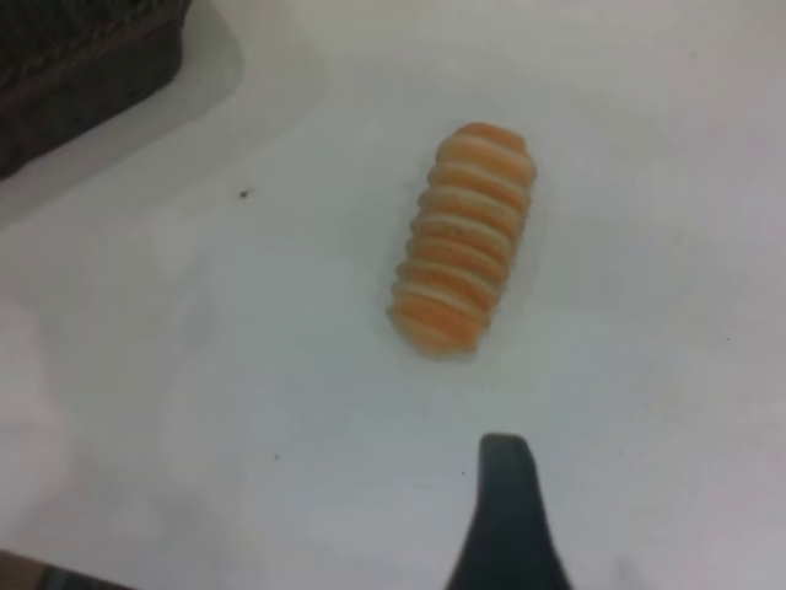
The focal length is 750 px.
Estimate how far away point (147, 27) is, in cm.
44.6
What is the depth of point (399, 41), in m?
0.522
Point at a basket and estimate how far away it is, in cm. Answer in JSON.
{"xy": [86, 63], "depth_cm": 45.1}
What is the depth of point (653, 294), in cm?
44.5
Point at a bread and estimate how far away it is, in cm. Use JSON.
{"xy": [466, 237], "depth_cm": 41.8}
